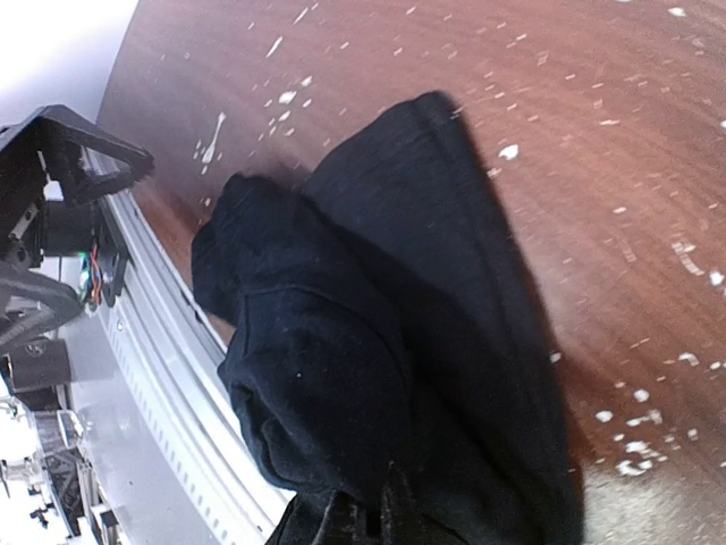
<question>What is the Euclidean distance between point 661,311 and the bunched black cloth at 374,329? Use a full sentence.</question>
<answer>The actual distance between point 661,311 and the bunched black cloth at 374,329 is close to 8.4 cm.</answer>
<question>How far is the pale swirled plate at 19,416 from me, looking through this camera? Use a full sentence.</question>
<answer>I can't spot any pale swirled plate.</answer>
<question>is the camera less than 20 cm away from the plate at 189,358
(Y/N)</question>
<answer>I can't tell, because I don't see any plate.</answer>
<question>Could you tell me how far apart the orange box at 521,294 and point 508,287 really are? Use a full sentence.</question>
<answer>This image doesn't seem to have an orange box in it.</answer>
